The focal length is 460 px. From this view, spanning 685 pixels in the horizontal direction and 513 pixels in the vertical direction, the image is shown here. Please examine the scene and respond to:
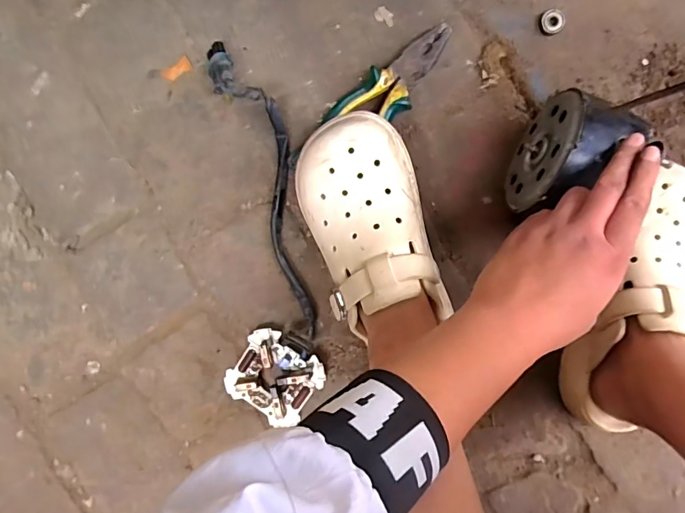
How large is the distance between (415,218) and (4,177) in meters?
0.416

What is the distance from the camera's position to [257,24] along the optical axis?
0.450 metres

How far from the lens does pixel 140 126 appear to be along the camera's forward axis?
459mm

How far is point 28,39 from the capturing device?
454 mm

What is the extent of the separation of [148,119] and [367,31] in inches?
9.15

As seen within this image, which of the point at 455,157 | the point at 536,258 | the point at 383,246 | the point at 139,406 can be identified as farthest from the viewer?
the point at 139,406

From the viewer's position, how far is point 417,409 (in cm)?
23.3

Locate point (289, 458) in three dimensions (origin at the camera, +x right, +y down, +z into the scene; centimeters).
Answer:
(-2.2, 8.5, 19.4)

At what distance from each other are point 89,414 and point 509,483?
0.458m

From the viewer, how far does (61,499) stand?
0.507 metres

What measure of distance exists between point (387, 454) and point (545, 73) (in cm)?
38.9

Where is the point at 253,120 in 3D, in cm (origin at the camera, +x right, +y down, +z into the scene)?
(-8.9, -13.5, 45.7)

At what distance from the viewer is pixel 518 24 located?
436 mm

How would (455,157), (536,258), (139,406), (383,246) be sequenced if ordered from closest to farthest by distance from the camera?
(536,258) < (383,246) < (455,157) < (139,406)

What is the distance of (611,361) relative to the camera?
0.409 m

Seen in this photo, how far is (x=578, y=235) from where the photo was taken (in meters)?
0.312

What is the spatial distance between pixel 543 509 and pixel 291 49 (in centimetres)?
54.2

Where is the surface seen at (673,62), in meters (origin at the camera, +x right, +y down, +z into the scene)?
(0.310, -0.182, 0.432)

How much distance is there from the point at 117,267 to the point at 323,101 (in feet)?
0.886

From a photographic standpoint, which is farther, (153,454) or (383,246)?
(153,454)

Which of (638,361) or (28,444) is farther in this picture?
(28,444)

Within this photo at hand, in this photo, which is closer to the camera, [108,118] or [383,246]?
[383,246]

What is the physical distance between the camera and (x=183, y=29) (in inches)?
17.83
